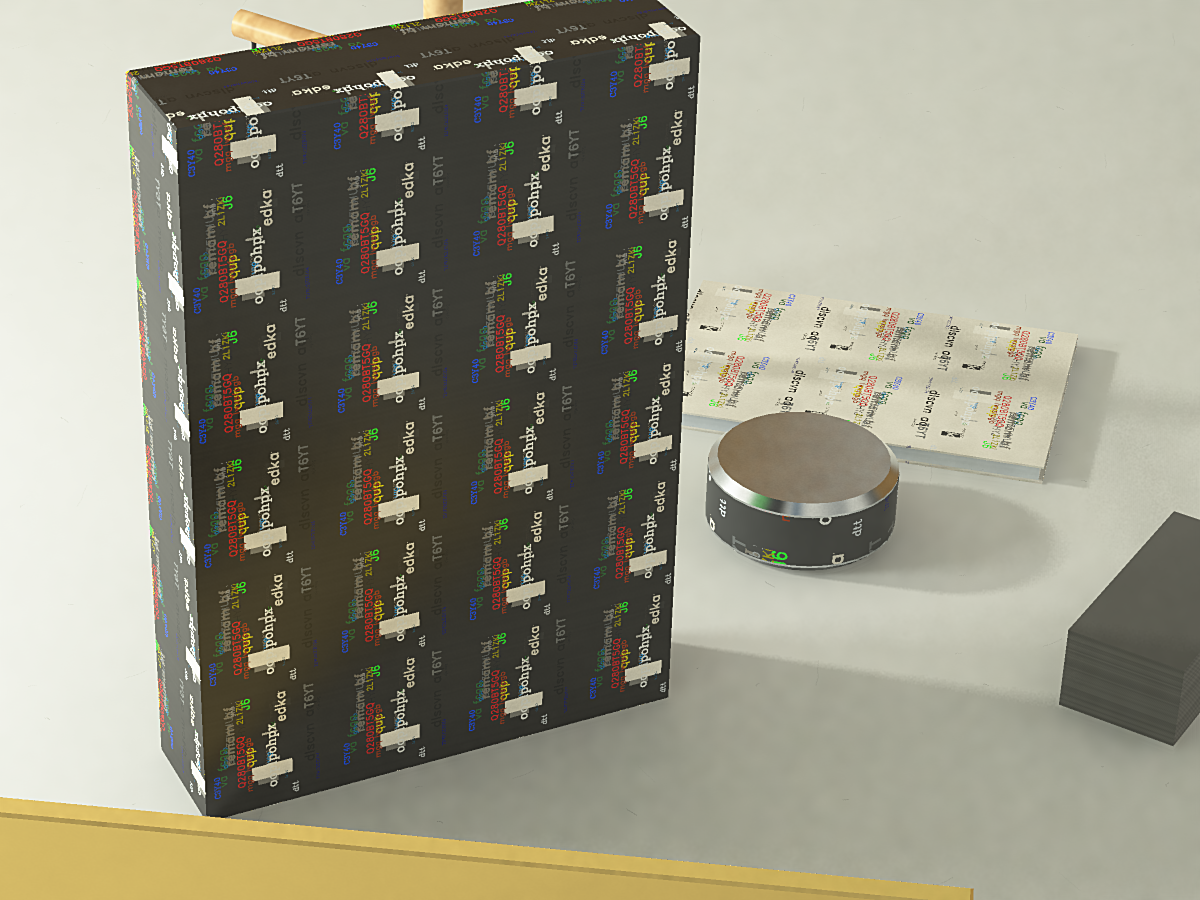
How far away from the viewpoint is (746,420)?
59.89 inches

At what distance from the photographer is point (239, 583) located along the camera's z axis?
1.219 meters

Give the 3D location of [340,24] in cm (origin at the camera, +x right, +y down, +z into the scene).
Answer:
(-15.2, -24.9, 190.7)

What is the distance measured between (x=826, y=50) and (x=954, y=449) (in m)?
0.455

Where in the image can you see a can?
(801,490)

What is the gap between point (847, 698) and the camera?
1.352m

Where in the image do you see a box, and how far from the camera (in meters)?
[411, 386], 1.210 meters

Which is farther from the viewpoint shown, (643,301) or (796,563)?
(796,563)

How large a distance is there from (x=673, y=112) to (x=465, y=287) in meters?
0.100

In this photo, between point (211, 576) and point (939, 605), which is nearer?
point (211, 576)

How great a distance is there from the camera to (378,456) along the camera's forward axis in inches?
48.01

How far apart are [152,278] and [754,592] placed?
0.354m

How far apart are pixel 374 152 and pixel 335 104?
26 millimetres

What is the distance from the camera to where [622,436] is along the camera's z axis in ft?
4.160

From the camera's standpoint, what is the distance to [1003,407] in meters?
1.538

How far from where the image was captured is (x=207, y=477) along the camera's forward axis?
1189 mm

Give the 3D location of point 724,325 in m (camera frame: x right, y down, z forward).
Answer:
(0.061, -0.061, 1.597)

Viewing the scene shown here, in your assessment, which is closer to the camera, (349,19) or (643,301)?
(643,301)

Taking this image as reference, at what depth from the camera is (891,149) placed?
1.788m
